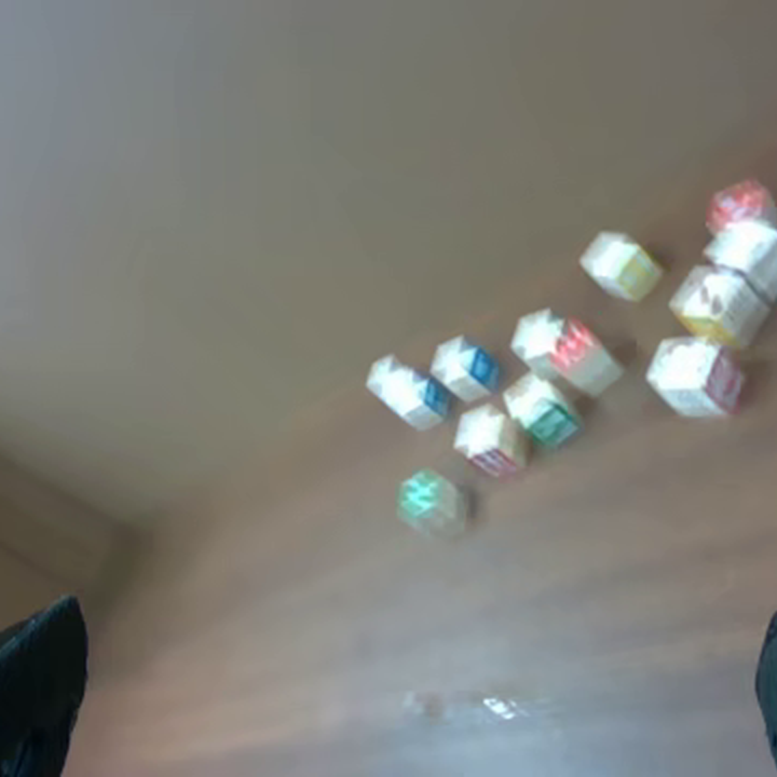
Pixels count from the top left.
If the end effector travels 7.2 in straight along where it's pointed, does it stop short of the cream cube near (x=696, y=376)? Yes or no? yes
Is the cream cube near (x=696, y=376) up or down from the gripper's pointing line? down
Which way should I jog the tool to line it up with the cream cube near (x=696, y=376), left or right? right
